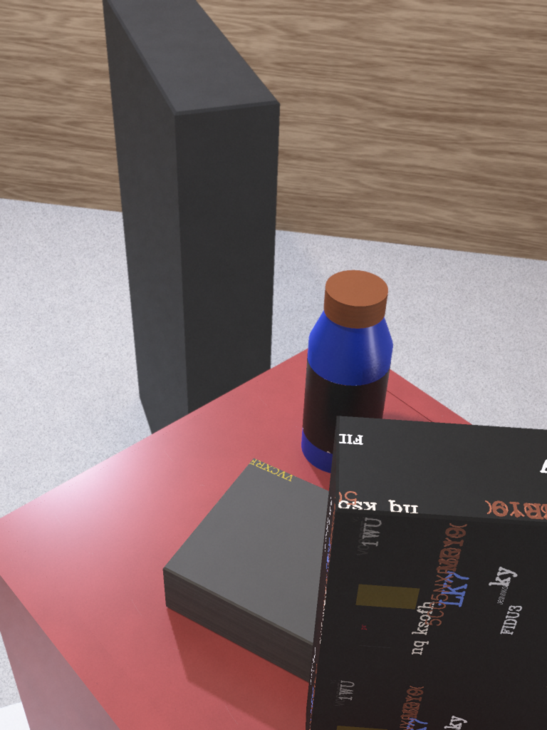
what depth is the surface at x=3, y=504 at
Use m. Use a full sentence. Measured from the camera, the surface at x=3, y=504 is 2.04 m away.
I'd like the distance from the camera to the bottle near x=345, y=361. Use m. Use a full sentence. The distance between the lens and the bottle near x=345, y=361 is 0.42 m.
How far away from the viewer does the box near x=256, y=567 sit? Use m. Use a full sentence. The distance from the camera to the box near x=256, y=567 is 0.38 m.
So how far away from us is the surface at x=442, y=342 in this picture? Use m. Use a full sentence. The camera is separated from the surface at x=442, y=342 by 2.55 m.
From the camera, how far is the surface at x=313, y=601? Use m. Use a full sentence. The surface at x=313, y=601 sits 0.37 m from the camera.
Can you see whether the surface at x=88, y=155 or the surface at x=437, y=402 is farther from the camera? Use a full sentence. Seen from the camera, of the surface at x=88, y=155 and the surface at x=437, y=402 the further one is the surface at x=88, y=155.
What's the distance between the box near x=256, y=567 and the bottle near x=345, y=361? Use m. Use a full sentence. The Euclidean distance from the box near x=256, y=567 to the bottle near x=345, y=361 measures 0.11 m.
